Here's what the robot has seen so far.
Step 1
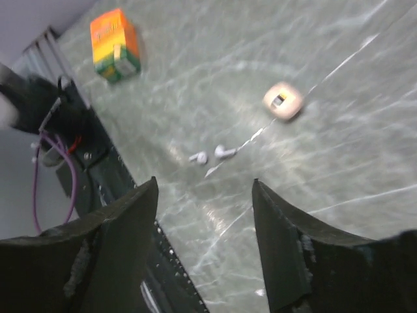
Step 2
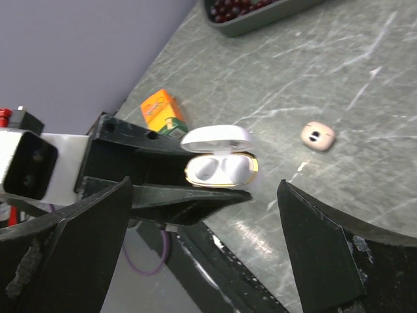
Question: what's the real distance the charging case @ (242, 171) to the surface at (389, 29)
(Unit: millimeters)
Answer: Approximately 485 mm.

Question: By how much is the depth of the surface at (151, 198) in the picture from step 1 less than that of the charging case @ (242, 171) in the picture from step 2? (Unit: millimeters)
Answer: 34 mm.

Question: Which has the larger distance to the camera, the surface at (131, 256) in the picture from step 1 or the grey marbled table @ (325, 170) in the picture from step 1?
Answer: The grey marbled table @ (325, 170) in the picture from step 1.

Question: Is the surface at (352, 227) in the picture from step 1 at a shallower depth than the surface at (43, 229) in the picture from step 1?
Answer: Yes.

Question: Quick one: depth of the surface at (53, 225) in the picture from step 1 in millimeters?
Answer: Approximately 461 mm.

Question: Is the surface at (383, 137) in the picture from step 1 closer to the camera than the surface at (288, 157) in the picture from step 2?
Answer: Yes.

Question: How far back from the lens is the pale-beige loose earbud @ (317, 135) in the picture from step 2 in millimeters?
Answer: Approximately 444 mm.

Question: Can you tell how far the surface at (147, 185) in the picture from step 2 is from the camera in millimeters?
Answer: Approximately 193 mm.

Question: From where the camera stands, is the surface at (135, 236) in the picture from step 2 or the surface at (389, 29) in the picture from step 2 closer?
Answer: The surface at (389, 29) in the picture from step 2.

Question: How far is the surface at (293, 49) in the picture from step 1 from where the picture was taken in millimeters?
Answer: Approximately 405 mm.

